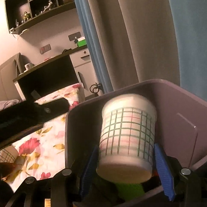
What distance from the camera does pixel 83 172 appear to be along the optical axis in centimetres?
7.7

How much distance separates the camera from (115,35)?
1.114 ft

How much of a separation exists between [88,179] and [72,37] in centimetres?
195.3

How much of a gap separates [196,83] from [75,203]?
0.804ft

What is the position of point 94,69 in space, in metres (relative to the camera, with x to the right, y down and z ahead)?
(-0.105, -0.362, 1.370)

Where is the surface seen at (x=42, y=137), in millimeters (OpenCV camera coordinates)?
(-161, 82, 306)

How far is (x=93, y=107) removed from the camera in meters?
0.29

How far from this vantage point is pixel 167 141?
329mm

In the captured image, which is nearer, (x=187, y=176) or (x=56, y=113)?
(x=187, y=176)

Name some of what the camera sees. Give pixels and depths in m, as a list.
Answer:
- checked paper cup (128, 133): 0.110 m

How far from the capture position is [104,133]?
12.3 centimetres

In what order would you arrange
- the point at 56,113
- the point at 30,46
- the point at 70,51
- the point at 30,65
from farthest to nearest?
the point at 30,46
the point at 30,65
the point at 70,51
the point at 56,113

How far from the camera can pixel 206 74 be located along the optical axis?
0.15 m

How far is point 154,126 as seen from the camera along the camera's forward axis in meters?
0.12

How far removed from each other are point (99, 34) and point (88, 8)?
16.5 cm

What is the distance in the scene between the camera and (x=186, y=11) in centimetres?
13.2

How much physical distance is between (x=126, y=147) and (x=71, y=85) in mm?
548

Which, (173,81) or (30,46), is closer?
(173,81)
